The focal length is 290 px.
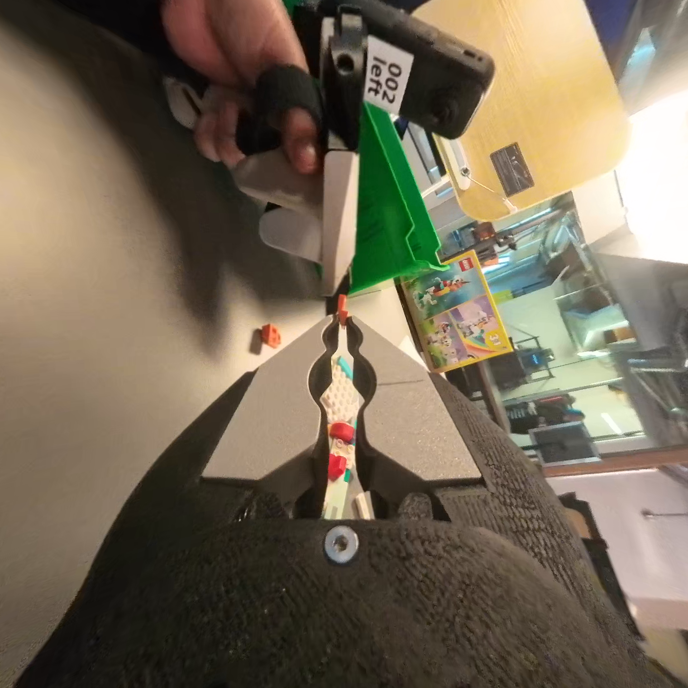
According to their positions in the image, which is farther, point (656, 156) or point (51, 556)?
point (656, 156)

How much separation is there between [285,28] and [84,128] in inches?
4.25

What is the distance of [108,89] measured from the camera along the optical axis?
155 mm

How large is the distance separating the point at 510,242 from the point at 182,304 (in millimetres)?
757

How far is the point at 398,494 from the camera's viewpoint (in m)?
0.069

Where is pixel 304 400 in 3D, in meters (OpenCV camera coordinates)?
(-0.012, 0.017, 0.085)

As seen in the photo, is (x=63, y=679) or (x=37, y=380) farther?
(x=37, y=380)

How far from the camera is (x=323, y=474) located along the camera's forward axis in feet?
0.536

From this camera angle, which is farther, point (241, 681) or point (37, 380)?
point (37, 380)

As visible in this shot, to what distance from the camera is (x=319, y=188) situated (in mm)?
140

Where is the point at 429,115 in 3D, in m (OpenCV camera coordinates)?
(0.058, -0.155, 0.196)

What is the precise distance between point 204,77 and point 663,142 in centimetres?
55.9

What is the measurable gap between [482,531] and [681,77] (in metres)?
4.161

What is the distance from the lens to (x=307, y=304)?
255 mm

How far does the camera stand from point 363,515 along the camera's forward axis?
21.4 cm

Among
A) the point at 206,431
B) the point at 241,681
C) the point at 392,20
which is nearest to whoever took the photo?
the point at 241,681

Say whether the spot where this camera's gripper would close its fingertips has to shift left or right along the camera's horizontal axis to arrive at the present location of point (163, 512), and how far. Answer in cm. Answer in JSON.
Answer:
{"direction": "left", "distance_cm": 3.6}

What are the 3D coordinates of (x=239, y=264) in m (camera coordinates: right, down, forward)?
(-0.071, -0.054, 0.198)

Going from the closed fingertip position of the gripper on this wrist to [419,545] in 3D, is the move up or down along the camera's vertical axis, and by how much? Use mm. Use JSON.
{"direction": "down", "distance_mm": 48}

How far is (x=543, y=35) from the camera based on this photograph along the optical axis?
0.408 m

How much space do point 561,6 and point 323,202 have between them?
1.888ft

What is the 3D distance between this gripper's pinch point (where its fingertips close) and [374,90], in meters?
0.165

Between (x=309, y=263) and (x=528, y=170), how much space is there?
0.376 m

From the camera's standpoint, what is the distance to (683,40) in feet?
7.346

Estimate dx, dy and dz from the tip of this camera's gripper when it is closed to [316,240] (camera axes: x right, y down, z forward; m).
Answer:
(-0.018, -0.055, 0.037)

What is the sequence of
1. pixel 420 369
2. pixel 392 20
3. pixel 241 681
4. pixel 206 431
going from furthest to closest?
pixel 392 20 > pixel 420 369 > pixel 206 431 > pixel 241 681

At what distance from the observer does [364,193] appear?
0.806ft
